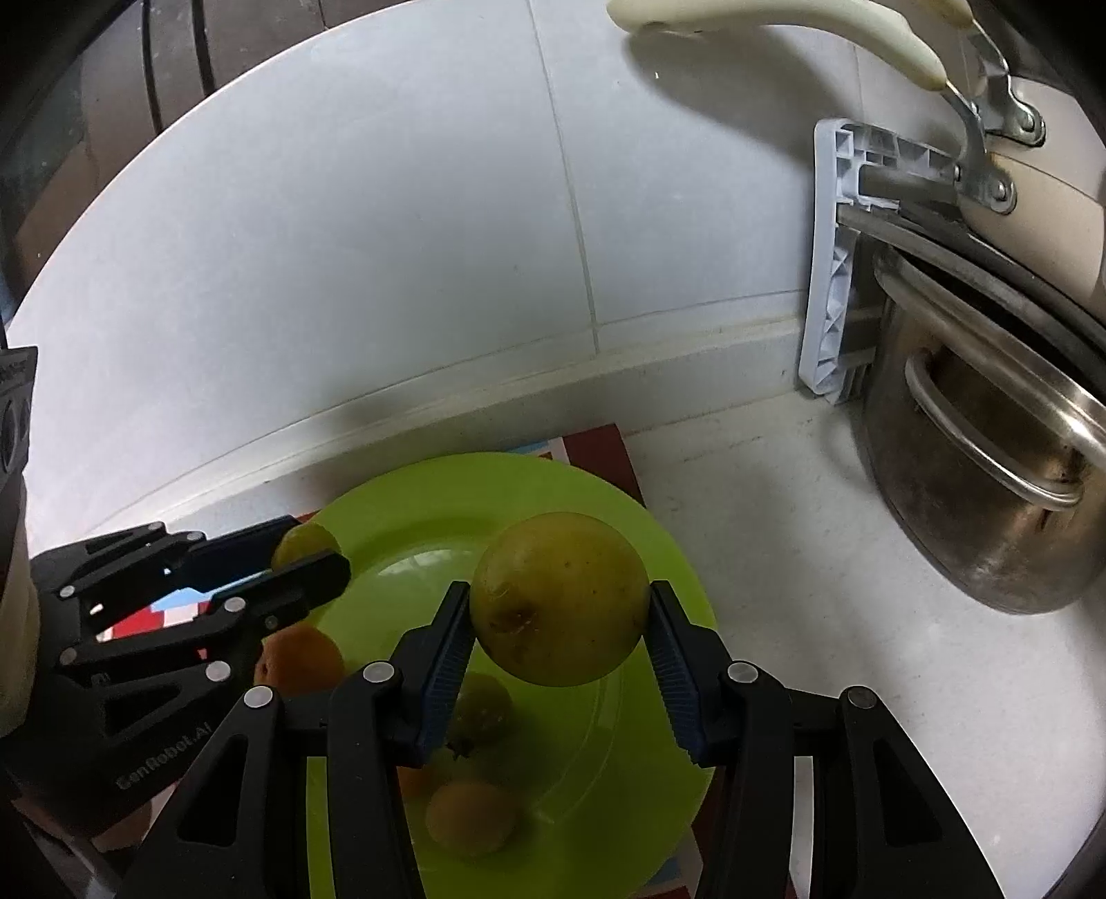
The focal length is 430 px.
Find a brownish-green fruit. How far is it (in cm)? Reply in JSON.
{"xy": [558, 597], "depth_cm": 9.5}
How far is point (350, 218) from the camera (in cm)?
14.4
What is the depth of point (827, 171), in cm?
12.8
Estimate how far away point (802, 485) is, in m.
0.19
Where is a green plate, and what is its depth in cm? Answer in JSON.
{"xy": [605, 785], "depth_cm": 10.7}
